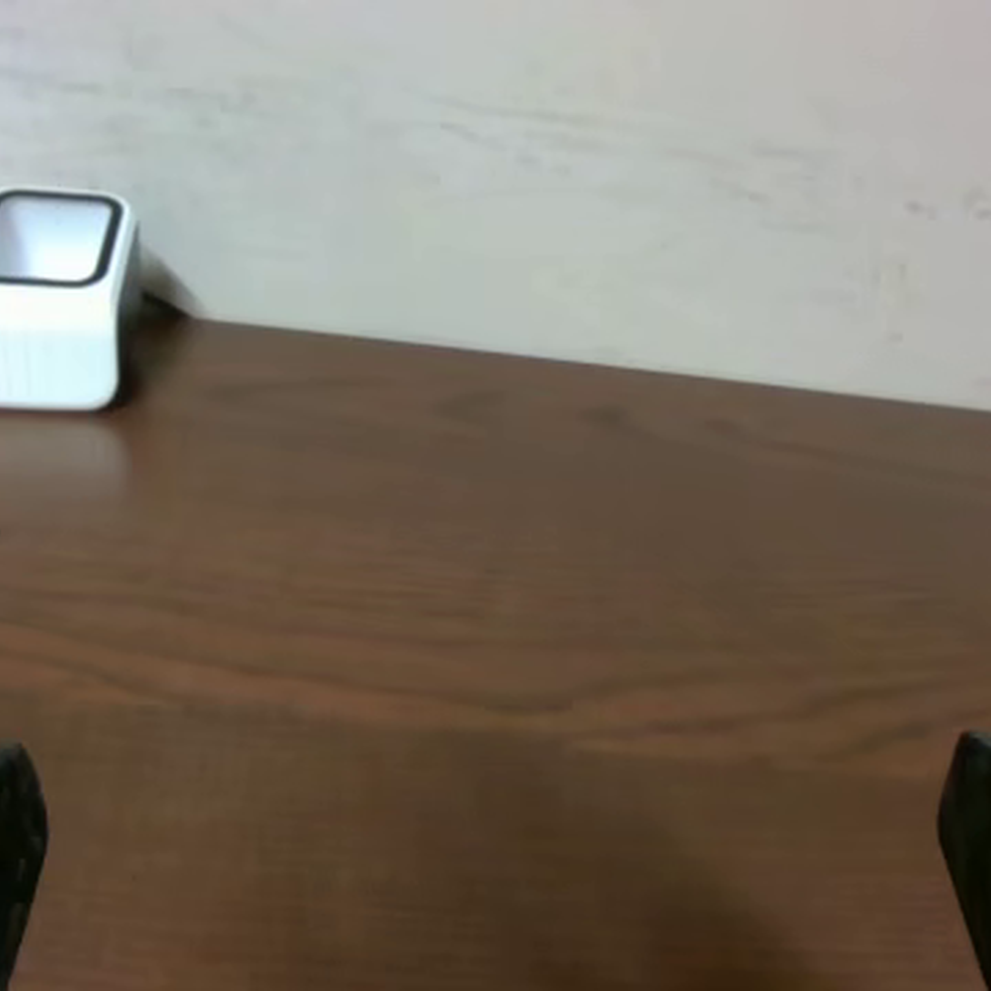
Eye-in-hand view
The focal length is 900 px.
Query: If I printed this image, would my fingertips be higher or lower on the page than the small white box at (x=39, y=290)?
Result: lower
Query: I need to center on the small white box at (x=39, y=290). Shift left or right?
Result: left
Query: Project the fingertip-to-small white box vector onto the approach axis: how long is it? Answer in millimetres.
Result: ~380 mm
